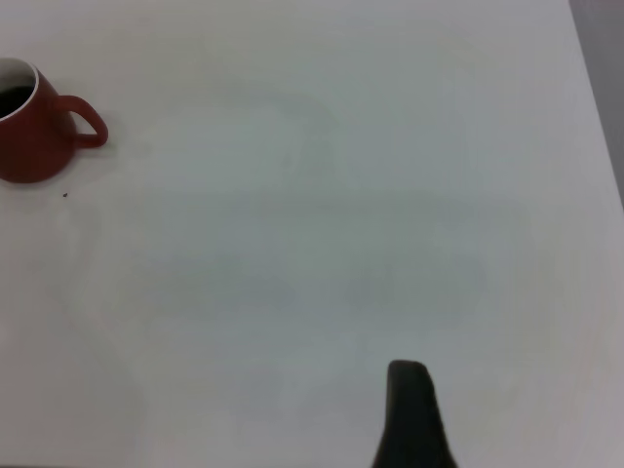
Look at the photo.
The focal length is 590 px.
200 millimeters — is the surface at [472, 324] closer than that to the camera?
Nope
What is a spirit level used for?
It is used to check whether a surface is perfectly horizontal or vertical.
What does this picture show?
A mostly empty pale tabletop with a dark red mug at the left edge and a dark gripper finger reaching in from the bottom.
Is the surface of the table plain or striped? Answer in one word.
Plain
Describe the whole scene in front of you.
I'm looking down at a pale, smooth table that is largely bare, with soft reflections on its surface. A dark reddish mug with a handle sits at the upper left, partly cut off by the edge of the view. A dark finger, probably part of my gripper, pokes in from the bottom.
